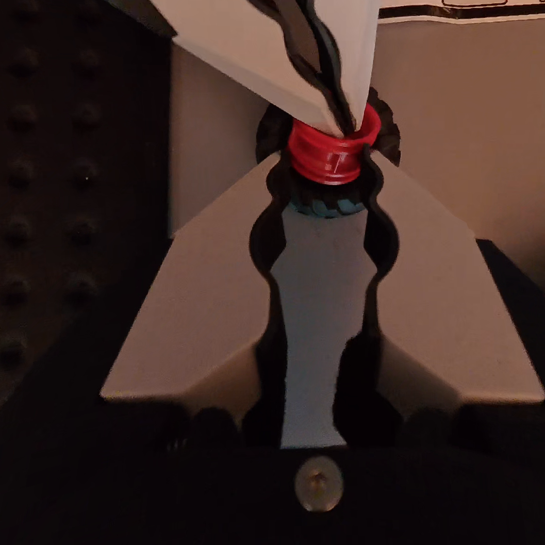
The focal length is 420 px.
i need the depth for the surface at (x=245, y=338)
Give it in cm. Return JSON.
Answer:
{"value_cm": 7.5}
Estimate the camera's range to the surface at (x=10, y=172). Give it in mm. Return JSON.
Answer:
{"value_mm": 165}
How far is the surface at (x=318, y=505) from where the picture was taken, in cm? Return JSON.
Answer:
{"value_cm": 5.5}
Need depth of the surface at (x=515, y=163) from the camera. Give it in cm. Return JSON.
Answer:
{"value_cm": 16.1}
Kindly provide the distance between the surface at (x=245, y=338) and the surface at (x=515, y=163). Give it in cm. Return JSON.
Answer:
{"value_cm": 14.9}
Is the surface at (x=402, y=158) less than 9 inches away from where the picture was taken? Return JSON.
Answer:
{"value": true}
